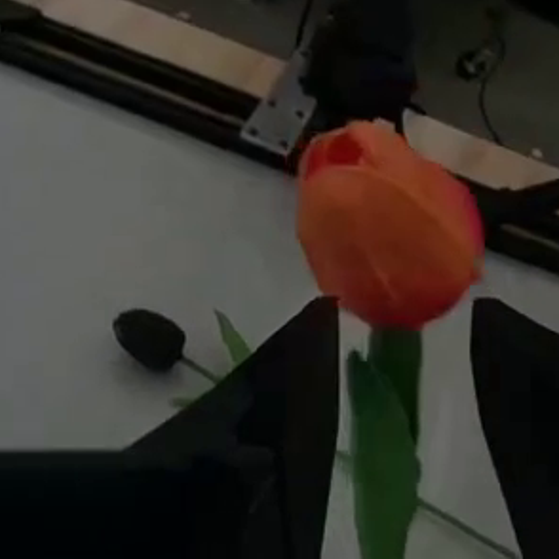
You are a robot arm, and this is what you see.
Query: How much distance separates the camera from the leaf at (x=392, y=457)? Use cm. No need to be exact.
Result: Looking through the camera, the leaf at (x=392, y=457) is about 12 cm away.
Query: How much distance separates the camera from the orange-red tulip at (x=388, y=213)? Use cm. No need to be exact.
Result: Looking through the camera, the orange-red tulip at (x=388, y=213) is about 10 cm away.
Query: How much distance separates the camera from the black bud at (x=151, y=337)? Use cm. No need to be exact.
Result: Looking through the camera, the black bud at (x=151, y=337) is about 38 cm away.
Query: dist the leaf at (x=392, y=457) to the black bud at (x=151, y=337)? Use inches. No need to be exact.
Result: Between the leaf at (x=392, y=457) and the black bud at (x=151, y=337), the distance is 12 in.
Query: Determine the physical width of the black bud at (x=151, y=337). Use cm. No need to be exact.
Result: The width of the black bud at (x=151, y=337) is 3 cm.
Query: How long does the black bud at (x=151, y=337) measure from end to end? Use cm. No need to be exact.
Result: The longest measurement of the black bud at (x=151, y=337) is around 4 cm.
